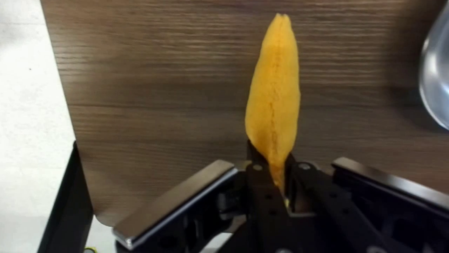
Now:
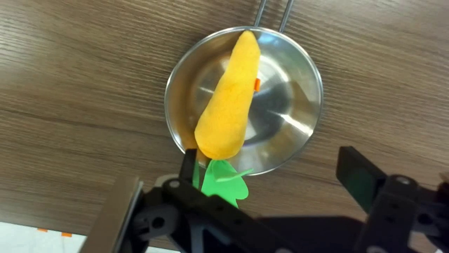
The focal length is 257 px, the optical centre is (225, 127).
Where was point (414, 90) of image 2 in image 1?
out of view
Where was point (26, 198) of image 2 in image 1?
hidden
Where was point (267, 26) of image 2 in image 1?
out of view
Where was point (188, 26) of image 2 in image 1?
out of view
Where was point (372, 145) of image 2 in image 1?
out of view
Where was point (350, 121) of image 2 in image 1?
out of view
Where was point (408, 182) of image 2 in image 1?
on the gripper
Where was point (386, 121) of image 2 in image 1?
out of view
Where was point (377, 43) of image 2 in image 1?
out of view
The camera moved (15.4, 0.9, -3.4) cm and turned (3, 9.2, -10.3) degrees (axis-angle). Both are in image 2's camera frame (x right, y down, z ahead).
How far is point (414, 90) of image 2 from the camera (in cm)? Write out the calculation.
In image 1: out of view, so can't triangulate
Depth ≈ 25.1 cm
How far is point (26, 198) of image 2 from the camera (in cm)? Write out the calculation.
In image 1: hidden, so can't triangulate
Depth ≈ 29.6 cm
